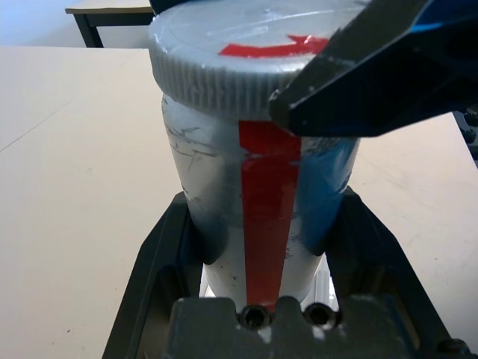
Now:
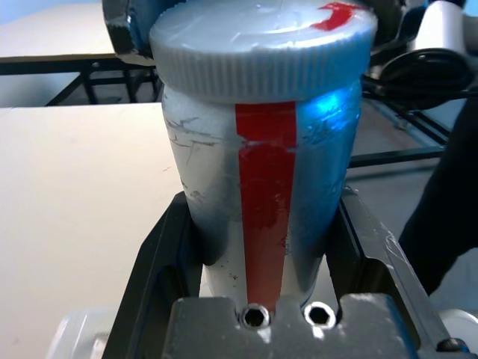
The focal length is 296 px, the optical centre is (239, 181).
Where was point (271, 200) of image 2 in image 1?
moved
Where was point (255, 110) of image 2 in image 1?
moved
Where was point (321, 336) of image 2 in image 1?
on the gripper
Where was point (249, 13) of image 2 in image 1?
moved
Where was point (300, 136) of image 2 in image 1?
moved
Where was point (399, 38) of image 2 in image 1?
moved
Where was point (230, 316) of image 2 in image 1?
on the gripper
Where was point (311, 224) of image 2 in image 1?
on the gripper
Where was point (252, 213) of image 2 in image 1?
moved
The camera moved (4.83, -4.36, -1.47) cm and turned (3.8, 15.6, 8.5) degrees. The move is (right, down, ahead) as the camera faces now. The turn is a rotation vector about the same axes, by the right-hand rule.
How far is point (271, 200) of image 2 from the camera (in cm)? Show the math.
In image 1: it moved, so can't triangulate
Depth by eye ~ 8.4 cm
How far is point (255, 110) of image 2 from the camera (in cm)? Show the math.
In image 1: it moved, so can't triangulate
Depth by eye ~ 7.0 cm
